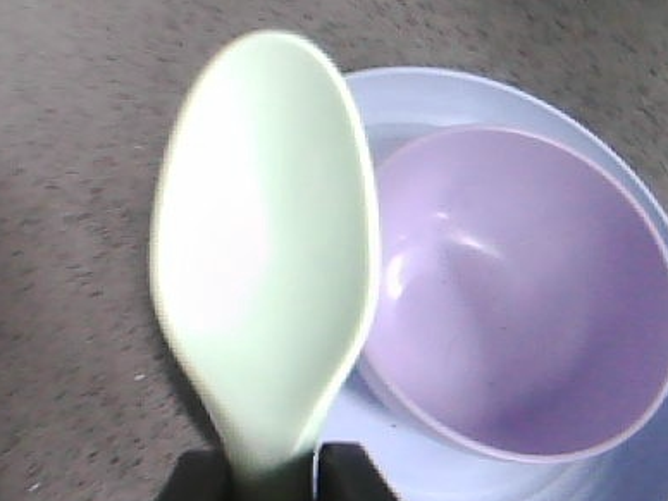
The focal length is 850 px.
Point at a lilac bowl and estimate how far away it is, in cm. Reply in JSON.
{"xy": [529, 331], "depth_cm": 36.2}
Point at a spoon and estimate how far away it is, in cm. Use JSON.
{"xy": [264, 248], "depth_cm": 12.4}
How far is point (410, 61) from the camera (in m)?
0.422
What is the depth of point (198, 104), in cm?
12.9
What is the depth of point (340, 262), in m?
0.124
